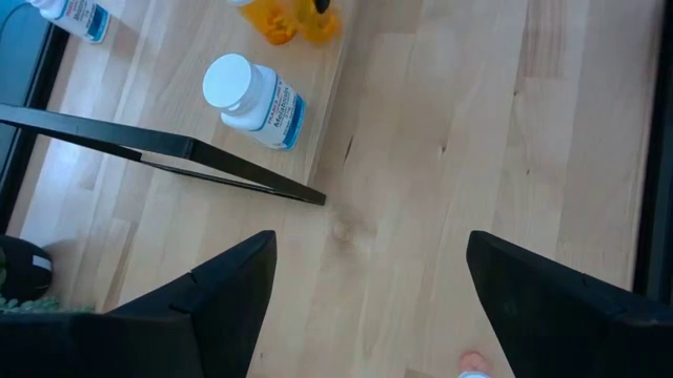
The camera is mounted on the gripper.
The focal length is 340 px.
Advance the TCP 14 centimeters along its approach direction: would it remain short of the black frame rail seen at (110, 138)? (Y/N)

N

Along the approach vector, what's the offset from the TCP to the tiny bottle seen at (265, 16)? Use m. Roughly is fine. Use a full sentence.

The along-axis distance from the fingertips to the tiny bottle seen at (265, 16) works out to 0.23 meters.

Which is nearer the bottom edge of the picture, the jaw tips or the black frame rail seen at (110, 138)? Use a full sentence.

The jaw tips are closer to the bottom edge than the black frame rail seen at (110, 138).

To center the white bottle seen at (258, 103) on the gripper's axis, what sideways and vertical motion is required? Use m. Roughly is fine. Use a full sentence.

To center the white bottle seen at (258, 103) on the tool axis, the gripper moves 0.07 meters left and 0.03 meters up.

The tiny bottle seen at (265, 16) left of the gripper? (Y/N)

Y

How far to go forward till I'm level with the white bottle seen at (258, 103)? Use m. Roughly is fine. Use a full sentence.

The forward offset of the white bottle seen at (258, 103) from the gripper's fingertips along the tool axis is 0.15 meters.

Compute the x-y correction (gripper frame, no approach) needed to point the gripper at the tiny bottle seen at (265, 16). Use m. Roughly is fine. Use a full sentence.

The alignment correction needed for the tiny bottle seen at (265, 16) in the gripper's frame is 0.07 meters left and 0.10 meters up.

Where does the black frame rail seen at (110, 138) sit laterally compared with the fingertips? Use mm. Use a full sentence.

In the left-right direction, the black frame rail seen at (110, 138) is displaced from the claw by 132 millimeters left.

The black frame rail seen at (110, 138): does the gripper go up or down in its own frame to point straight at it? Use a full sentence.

In the gripper's own frame, the vertical direction toward the black frame rail seen at (110, 138) is up.

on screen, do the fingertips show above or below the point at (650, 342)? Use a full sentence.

The fingertips appear above the point at (650, 342) in the image.

